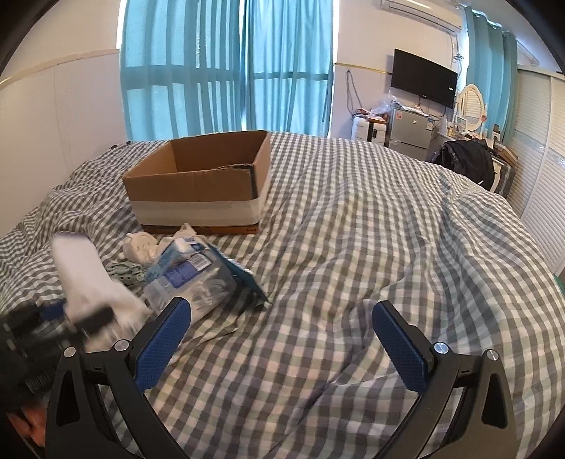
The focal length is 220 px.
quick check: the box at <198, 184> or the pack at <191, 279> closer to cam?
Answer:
the pack
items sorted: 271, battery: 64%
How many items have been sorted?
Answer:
271 items
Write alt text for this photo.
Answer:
A gripper reaches over a checked bedspread holding a brown box and a clear and blue plastic pack, in a room with blue curtains.
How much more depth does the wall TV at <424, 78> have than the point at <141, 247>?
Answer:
about 1.034 meters
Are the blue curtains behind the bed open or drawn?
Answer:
Drawn
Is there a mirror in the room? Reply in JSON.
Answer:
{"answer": "yes"}
